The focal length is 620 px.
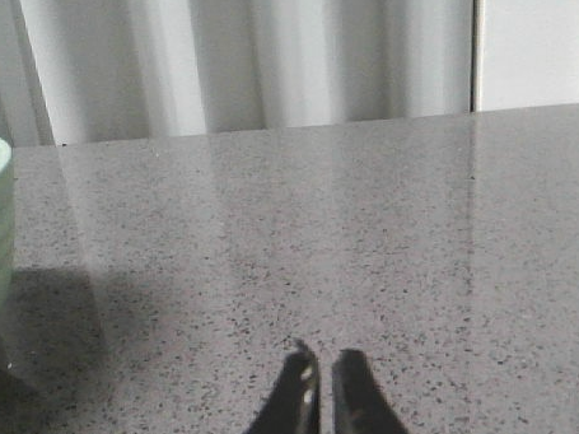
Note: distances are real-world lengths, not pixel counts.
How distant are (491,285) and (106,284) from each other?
21.6 centimetres

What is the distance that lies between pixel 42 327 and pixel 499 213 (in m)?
0.28

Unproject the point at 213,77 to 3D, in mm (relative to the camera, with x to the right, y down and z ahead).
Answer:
(-78, -144, 650)

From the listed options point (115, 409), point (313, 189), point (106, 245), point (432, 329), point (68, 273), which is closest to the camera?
point (115, 409)

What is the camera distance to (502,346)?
27.3cm

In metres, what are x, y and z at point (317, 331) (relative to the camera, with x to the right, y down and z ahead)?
(0.013, 0.055, 0.298)

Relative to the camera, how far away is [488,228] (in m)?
0.39

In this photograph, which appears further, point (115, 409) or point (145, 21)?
point (145, 21)

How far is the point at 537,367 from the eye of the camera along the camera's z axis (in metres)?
0.26

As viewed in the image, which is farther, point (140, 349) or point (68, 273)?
point (68, 273)

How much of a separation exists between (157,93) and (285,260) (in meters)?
0.37

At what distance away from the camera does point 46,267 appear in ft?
1.29

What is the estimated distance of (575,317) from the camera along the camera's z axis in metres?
0.29

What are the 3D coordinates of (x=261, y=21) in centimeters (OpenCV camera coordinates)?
(-2.8, -20.1, 64.6)

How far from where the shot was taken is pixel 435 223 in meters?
0.40

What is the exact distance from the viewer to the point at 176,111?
2.210ft

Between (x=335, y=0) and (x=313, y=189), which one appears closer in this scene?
(x=313, y=189)

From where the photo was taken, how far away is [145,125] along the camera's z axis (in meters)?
0.69

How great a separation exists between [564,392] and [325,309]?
0.390ft

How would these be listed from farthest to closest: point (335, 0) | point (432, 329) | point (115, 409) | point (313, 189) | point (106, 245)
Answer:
point (335, 0) → point (313, 189) → point (106, 245) → point (432, 329) → point (115, 409)

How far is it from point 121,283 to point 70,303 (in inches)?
1.16

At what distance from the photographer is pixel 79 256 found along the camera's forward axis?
0.41m

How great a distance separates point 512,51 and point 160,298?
46.2cm
